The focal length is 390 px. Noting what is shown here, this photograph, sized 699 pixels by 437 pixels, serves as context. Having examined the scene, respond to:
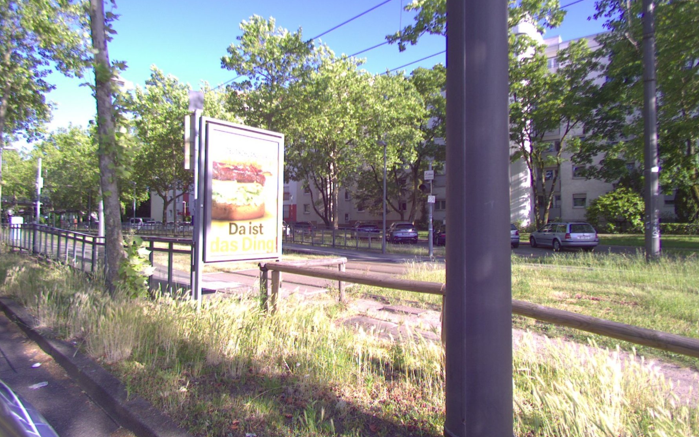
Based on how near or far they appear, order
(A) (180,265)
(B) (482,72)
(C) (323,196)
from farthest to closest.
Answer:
(C) (323,196)
(A) (180,265)
(B) (482,72)

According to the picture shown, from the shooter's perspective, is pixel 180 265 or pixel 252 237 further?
pixel 180 265

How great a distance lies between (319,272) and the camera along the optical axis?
10733mm

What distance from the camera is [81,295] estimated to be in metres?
7.03

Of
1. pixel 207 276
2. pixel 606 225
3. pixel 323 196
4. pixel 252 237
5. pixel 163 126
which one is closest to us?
pixel 252 237

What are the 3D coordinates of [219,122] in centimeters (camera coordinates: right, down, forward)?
(-183, -131, 544)

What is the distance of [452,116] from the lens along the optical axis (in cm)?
208

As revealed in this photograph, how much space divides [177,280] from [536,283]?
26.0 feet

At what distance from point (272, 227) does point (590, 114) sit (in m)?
29.0

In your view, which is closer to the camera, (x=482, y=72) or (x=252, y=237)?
(x=482, y=72)

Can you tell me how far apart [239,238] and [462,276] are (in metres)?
5.47

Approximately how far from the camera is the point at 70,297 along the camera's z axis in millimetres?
6521

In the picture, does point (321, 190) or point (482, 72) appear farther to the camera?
point (321, 190)

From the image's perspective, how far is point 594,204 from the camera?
34.8m

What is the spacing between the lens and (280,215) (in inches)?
244

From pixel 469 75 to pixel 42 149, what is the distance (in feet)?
278

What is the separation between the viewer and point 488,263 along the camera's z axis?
1130 cm

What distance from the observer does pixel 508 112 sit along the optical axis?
195 centimetres

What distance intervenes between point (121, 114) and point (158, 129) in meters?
24.6

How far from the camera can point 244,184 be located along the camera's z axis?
575 centimetres

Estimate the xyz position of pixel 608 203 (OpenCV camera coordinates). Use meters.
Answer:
(21.13, -1.17, 33.15)

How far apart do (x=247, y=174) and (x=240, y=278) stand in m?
4.34

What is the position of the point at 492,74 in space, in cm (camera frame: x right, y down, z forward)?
(71, -69, 198)
